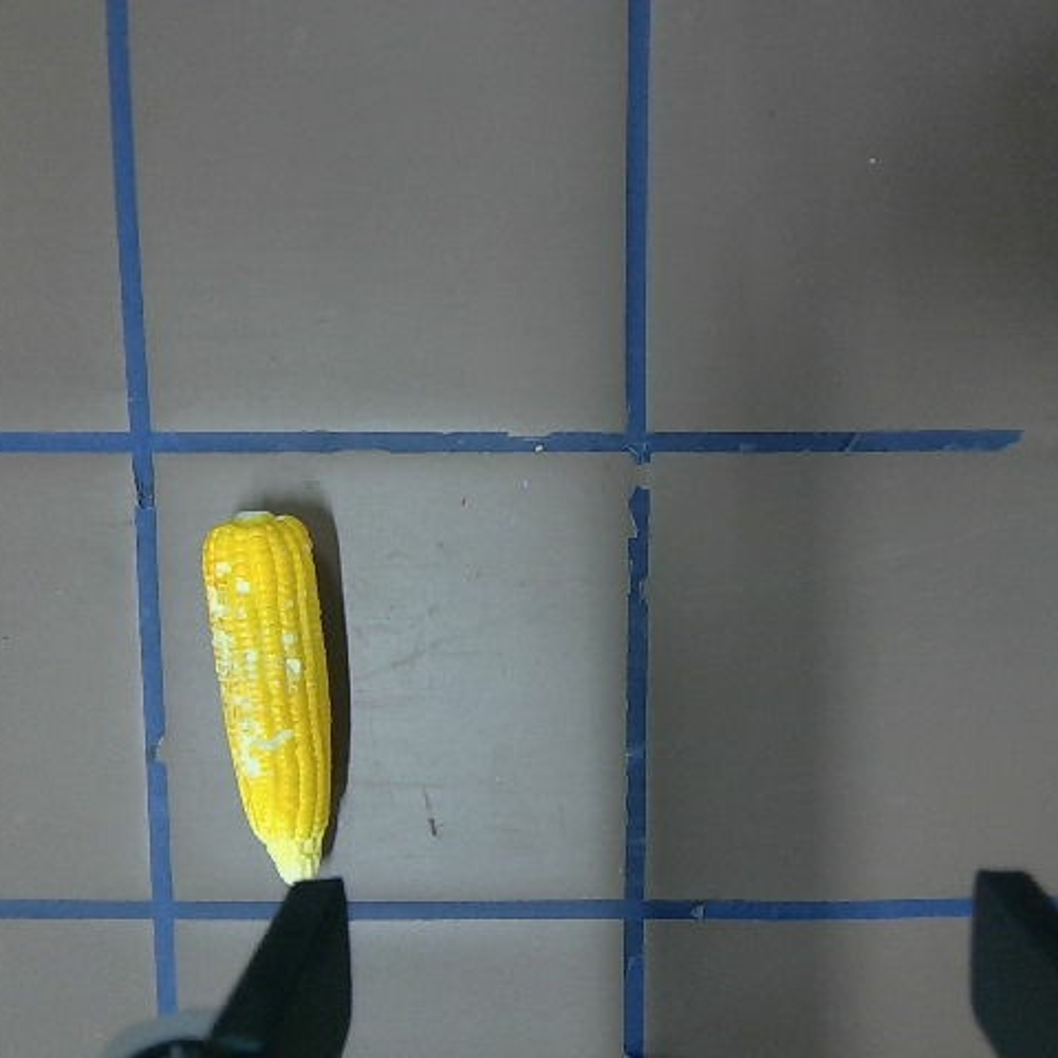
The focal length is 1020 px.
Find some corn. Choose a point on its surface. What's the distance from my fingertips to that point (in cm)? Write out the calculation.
Where the fingertips would meet: at (651, 899), depth ~ 16.0 cm
Corn: at (261, 578), depth ~ 45.7 cm
Ahead = object depth - fingertip depth = 45.7 - 16.0 = 29.7 cm
Right of the fingertips ~ -15.1 cm
Down from the fingertips ~ -3.7 cm
Distance = sqrt(ahead**2 + right**2 + down**2) = sqrt(29.7**2 + (-15.1)**2 + (-3.7)**2) = 33.5 cm
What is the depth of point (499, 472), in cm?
49.4
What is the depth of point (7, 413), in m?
0.488
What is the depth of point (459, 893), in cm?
52.2
